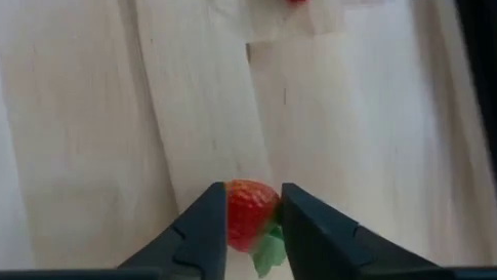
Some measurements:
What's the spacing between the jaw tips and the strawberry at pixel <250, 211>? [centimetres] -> The fingertips are 0.7 cm from the strawberry at pixel <250, 211>.
